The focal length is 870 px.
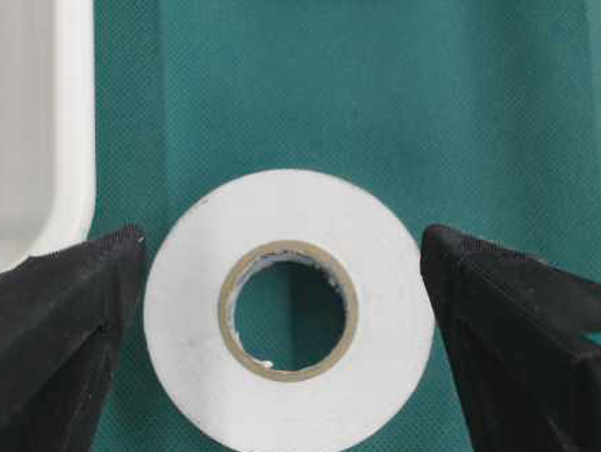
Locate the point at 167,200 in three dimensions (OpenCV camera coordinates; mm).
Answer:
(-38, -7, 249)

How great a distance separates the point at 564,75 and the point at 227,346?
12.8 cm

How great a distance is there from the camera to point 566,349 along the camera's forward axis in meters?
0.104

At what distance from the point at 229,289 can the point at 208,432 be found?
3.6 centimetres

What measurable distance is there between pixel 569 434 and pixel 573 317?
0.56 inches

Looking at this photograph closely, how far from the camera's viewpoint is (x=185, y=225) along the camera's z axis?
228 millimetres

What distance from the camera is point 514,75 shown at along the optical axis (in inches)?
10.19

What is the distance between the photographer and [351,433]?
0.218 meters

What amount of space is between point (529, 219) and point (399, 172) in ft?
0.128

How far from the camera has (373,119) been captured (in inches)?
10.05

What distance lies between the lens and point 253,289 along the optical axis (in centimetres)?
24.4

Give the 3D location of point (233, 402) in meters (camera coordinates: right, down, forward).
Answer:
(-0.017, 0.045, 0.219)

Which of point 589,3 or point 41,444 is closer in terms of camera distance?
point 41,444

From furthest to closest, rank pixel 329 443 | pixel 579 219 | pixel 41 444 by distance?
pixel 579 219, pixel 329 443, pixel 41 444

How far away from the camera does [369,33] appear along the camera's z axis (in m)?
0.261

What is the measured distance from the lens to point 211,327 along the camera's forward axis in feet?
0.732

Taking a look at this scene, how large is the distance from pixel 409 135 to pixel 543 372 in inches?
5.92

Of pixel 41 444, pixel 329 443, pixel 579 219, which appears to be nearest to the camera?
pixel 41 444

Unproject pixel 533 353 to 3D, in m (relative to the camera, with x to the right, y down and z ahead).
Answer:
(0.030, 0.016, 0.114)

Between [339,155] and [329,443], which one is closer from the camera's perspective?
[329,443]

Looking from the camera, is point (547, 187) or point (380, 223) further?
point (547, 187)

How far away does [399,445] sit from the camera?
9.29 inches
